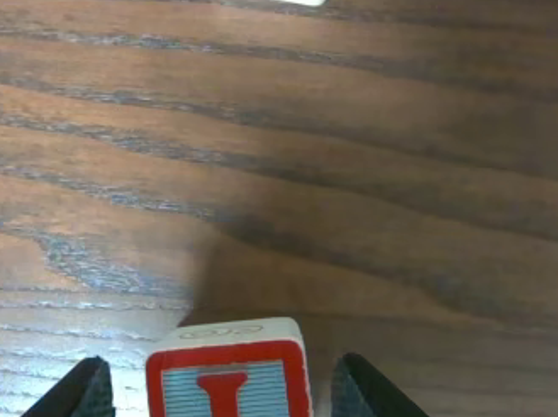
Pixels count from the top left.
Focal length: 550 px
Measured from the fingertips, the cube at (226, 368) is 0.2 inches away.
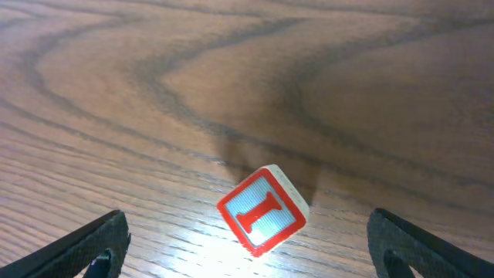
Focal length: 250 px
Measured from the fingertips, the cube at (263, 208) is 0.6 inches away.
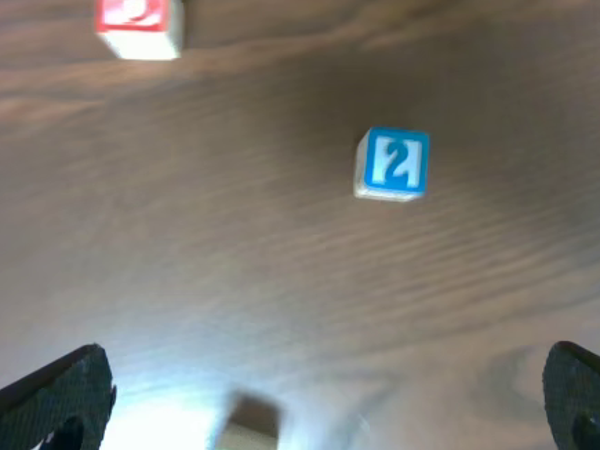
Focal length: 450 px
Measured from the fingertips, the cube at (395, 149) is 5.5 inches away.
